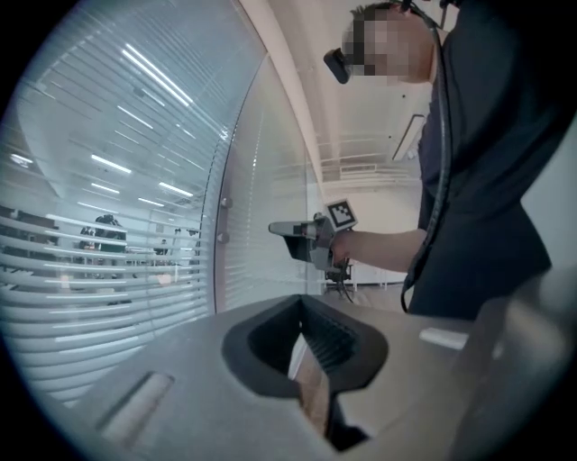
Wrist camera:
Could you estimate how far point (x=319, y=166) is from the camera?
293 cm.

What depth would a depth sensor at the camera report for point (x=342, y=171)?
292 cm.

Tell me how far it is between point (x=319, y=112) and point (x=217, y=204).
265 cm.

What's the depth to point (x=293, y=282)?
92 cm.

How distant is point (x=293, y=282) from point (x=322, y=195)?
254 cm.

